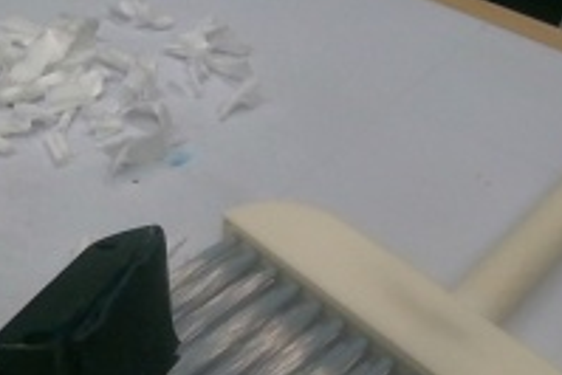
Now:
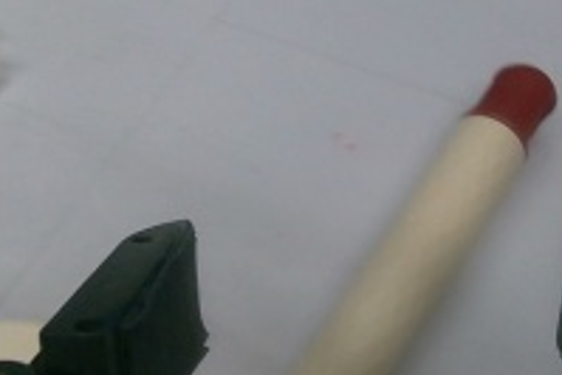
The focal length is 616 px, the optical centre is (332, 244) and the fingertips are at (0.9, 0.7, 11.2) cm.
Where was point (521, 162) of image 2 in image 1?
out of view
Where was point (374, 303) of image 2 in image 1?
[502, 267]
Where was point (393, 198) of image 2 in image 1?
[519, 215]
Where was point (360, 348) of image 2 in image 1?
[494, 290]
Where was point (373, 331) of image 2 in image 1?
[500, 284]
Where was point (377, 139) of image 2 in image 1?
[506, 181]
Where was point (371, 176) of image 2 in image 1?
[503, 200]
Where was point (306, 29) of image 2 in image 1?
[456, 113]
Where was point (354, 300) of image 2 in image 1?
[495, 258]
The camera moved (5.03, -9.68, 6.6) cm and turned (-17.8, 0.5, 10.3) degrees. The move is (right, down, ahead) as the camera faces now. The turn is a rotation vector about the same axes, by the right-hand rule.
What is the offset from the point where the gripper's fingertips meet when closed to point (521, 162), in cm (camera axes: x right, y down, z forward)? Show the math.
In image 1: out of view, so can't triangulate
Depth ~ 18.9 cm
Right of the camera = (x - centre x) * depth / focal length = (521 - 332) * 18.9 / 616 = 5.8 cm
Down from the camera = (y - centre y) * depth / focal length = (162 - 244) * 18.9 / 616 = -2.5 cm
From the fingertips = (right, down, depth) - fingertips = (5.8, -2.5, 18.9) - (0.9, 0.7, 11.2) = (4.9, -3.2, 7.7) cm
Between the fingers? no
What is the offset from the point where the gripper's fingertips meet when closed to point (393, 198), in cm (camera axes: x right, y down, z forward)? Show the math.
In image 1: (519, 215)
Lens distortion: small
Without the rotation = (519, 215) rotated by (17.8, -0.5, -10.3) degrees = (500, -21)
Parallax in y = -21 - 198 = -219 px
Pixels from centre = -21 - 244 = -265 px
Depth = (focal length * move down - pixels from centre * move ahead) / parallax = (616 * (-9.68) - (-265) * 6.6) / (-219) = (-5962.88 - (-1749)) / (-219) = -4213.88 / (-219) = 19.2 cm
Right of the camera = (x - centre x) * depth / focal length = (393 - 332) * 19.2 / 616 = 1.9 cm
Down from the camera = (y - centre y) * depth / focal length = (198 - 244) * 19.2 / 616 = -1.4 cm
From the fingertips = (right, down, depth) - fingertips = (1.9, -1.4, 19.2) - (0.9, 0.7, 11.2) = (1.0, -2.1, 8.0) cm
Between the fingers? no
